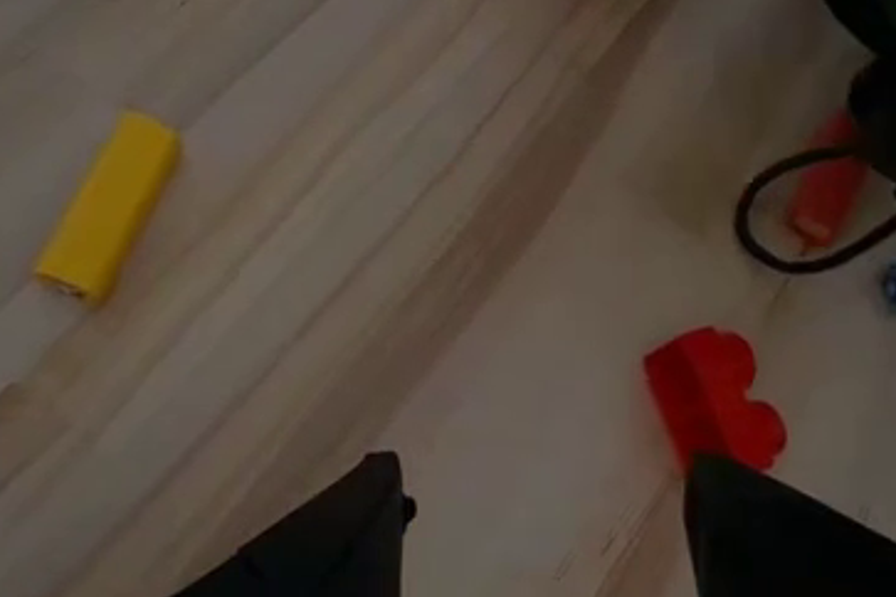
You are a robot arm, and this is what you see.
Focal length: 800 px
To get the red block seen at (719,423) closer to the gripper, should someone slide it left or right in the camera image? Left
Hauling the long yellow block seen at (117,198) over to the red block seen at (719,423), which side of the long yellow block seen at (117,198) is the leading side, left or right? Right
